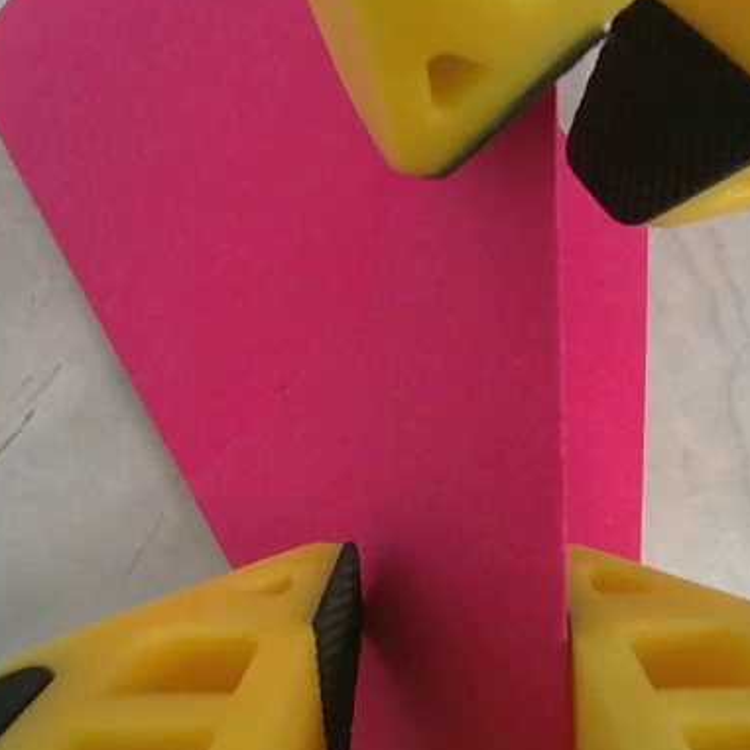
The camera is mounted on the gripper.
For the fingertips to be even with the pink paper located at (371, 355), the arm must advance 1.2 centimetres.
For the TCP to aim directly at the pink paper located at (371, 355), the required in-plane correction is 0.9 centimetres left and 2.5 centimetres up.
